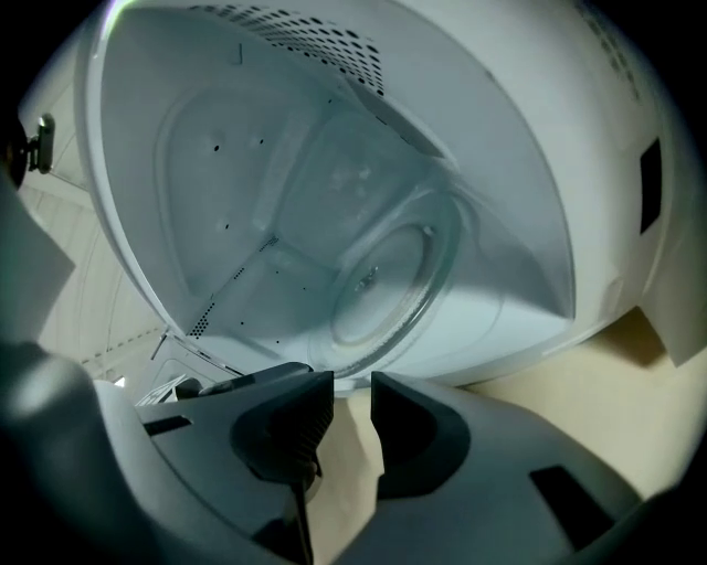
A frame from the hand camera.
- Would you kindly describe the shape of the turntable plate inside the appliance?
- Round and flat
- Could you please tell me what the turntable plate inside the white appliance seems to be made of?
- It seems to be made of clear glass.
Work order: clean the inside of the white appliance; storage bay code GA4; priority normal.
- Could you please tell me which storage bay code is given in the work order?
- Bay code GA4
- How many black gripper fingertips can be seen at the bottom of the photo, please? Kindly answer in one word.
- Two
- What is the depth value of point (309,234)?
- 326 millimetres
